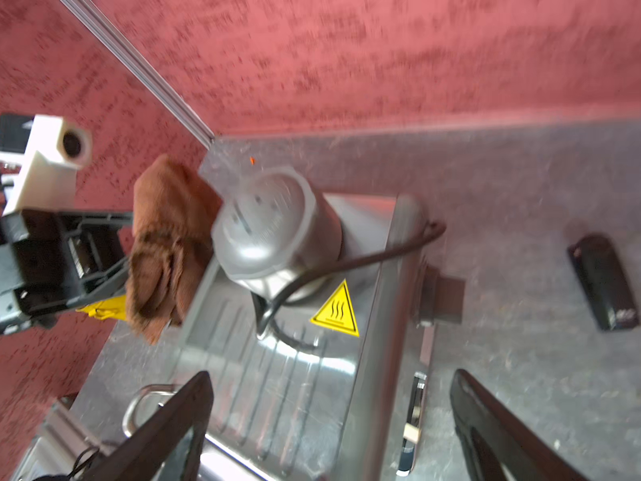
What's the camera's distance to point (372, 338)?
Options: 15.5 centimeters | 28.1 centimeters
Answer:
15.5 centimeters
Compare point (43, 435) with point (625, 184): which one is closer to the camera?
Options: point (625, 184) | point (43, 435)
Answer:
point (625, 184)
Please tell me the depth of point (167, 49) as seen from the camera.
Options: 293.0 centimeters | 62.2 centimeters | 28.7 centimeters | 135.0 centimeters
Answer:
62.2 centimeters
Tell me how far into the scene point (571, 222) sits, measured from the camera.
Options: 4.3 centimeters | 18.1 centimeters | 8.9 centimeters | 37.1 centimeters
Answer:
37.1 centimeters
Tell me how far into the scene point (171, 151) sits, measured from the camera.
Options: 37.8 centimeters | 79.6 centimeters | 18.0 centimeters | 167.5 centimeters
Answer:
79.6 centimeters
